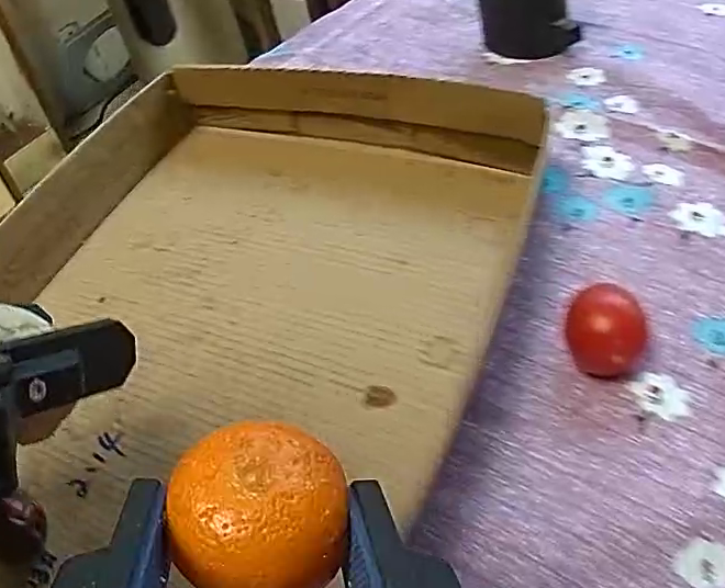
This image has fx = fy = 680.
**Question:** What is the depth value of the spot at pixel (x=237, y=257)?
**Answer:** The camera is 11 inches from the spot at pixel (x=237, y=257).

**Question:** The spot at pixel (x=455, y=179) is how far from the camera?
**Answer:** About 12 inches from the camera.

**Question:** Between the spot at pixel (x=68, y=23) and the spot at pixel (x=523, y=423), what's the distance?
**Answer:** Straight line: 86 inches.

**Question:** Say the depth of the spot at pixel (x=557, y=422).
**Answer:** I'd say 8 inches.

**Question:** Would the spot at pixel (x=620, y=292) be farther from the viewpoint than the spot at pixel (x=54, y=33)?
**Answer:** No.

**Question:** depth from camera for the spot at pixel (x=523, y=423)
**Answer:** 8 inches from the camera.

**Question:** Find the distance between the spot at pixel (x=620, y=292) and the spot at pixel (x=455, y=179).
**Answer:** Straight line: 4 inches.

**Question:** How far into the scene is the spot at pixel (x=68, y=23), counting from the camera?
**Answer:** Close to 76 inches.

